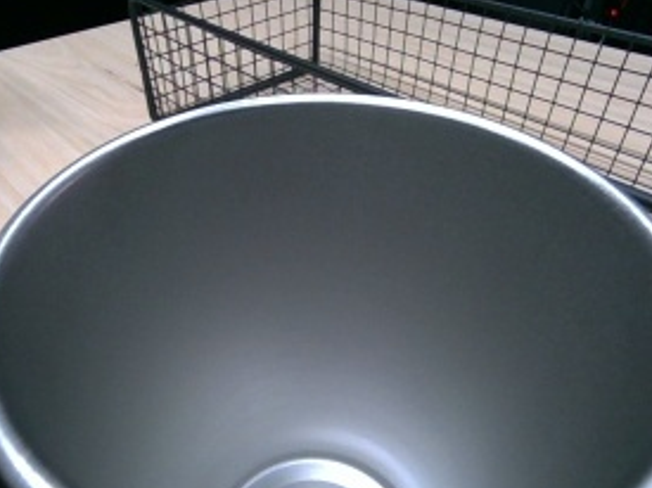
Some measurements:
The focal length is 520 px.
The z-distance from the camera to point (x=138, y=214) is 76 mm.
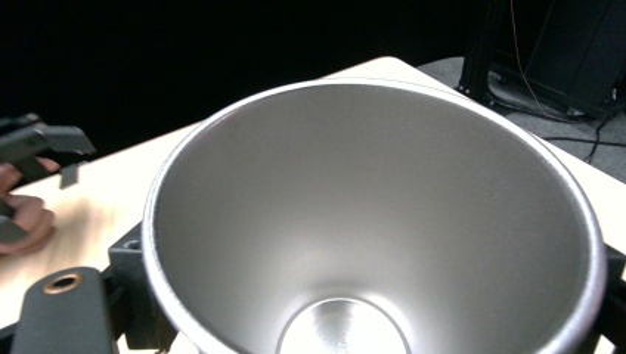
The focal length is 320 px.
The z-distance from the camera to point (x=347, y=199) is 108 mm.
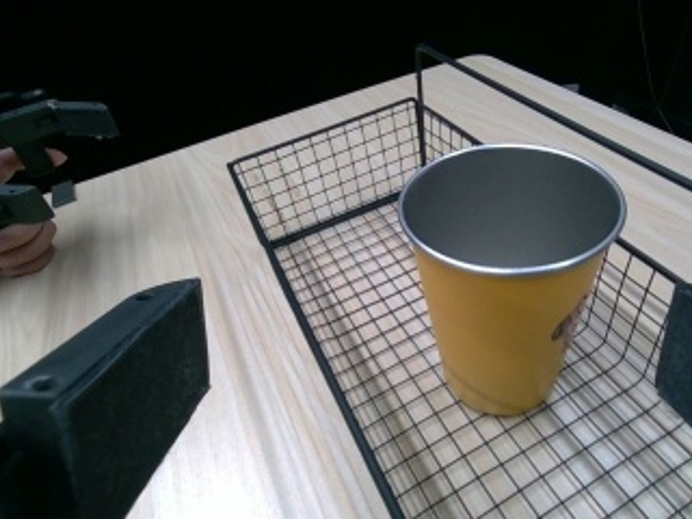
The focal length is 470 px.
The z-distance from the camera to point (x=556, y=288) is 155 mm.
